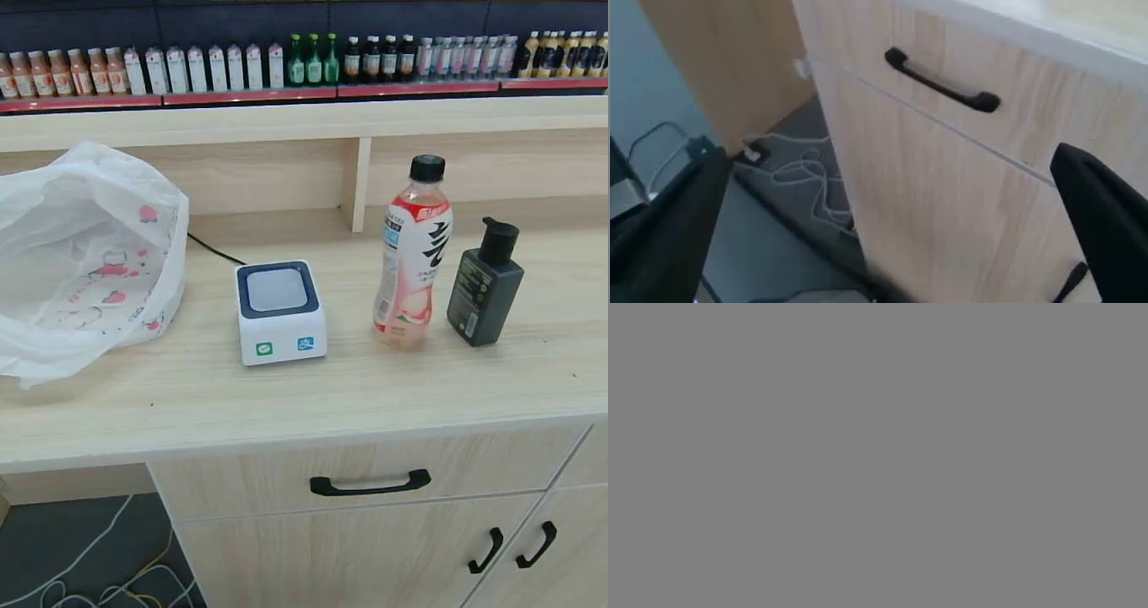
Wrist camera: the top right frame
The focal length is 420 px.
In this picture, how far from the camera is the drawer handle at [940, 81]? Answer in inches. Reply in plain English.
The drawer handle at [940, 81] has a depth from the camera of 16.8 inches.
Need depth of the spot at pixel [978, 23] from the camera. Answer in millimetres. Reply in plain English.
The spot at pixel [978, 23] lies at roughly 344 millimetres from the camera.
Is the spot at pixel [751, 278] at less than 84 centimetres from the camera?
No.
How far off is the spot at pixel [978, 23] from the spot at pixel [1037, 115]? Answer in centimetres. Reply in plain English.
The spot at pixel [1037, 115] and the spot at pixel [978, 23] sit about 9.4 centimetres from each other.
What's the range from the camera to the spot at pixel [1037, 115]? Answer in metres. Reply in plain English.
The spot at pixel [1037, 115] appears at a camera distance of 0.366 metres.
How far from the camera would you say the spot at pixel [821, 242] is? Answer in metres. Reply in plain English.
The spot at pixel [821, 242] is at a depth of 1.394 metres.
